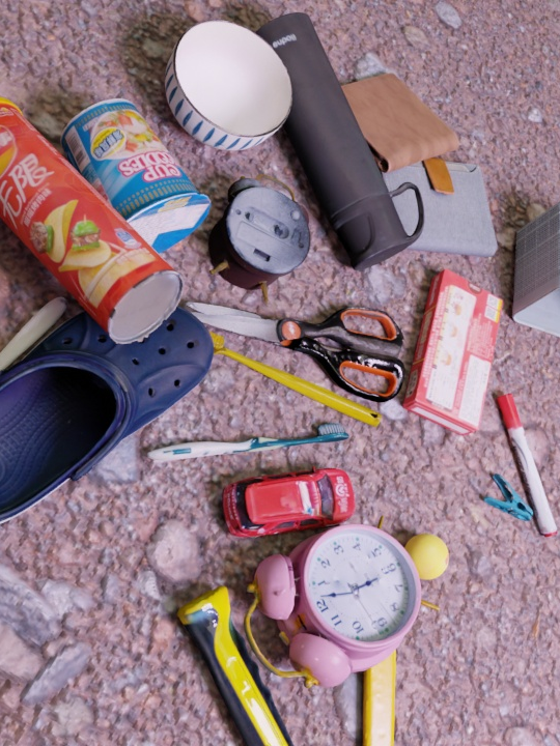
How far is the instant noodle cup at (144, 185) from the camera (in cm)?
78.9
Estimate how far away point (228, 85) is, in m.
0.83
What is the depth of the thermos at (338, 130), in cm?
91.1
